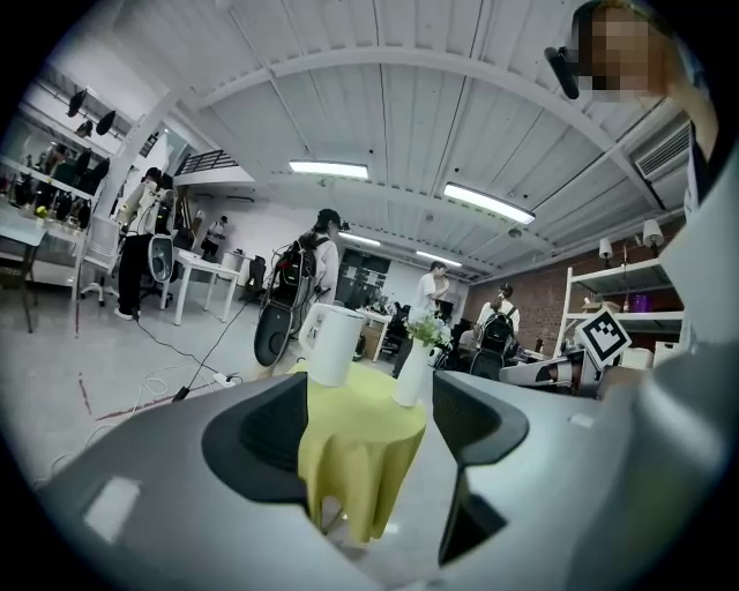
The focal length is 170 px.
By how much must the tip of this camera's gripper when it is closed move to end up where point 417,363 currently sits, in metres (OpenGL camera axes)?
(0.143, -0.181, -0.435)

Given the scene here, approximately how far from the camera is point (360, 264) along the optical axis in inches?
188.35

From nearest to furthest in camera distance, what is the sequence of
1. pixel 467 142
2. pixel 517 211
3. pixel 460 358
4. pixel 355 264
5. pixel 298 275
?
pixel 298 275, pixel 467 142, pixel 517 211, pixel 460 358, pixel 355 264

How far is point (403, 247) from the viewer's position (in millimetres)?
4560

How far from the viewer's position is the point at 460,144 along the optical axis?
1449 mm

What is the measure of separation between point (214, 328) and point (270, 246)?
2.836 m

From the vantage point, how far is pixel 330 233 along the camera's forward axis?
1276mm

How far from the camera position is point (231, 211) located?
160.26 inches

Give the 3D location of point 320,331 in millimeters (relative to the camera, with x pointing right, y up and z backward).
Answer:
(-166, -128, -545)

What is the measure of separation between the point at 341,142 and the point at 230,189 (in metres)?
4.612

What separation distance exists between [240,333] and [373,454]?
2446 mm

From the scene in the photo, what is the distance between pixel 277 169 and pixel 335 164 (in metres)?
1.824

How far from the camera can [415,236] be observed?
4175 mm

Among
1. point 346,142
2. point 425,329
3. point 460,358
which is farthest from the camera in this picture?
point 460,358

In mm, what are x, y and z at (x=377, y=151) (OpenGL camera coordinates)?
(70, 1857, -1940)

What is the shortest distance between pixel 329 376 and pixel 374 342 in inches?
89.97

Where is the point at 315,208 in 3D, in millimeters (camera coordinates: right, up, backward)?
(-1427, 2152, -4110)

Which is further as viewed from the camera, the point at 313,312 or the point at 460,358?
the point at 460,358

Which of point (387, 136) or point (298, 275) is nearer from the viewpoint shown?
point (298, 275)

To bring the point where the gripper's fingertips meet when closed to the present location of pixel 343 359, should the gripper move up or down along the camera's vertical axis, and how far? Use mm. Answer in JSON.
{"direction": "down", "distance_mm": 164}

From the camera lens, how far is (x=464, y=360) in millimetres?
2696

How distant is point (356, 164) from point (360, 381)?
7.388 feet

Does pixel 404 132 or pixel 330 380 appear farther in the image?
pixel 404 132

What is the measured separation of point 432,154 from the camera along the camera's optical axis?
1.722 m

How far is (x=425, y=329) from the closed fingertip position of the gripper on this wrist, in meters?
0.432

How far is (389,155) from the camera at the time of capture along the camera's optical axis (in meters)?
1.947

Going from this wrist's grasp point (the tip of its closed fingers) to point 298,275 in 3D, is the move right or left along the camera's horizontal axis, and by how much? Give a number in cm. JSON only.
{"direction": "left", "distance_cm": 45.9}
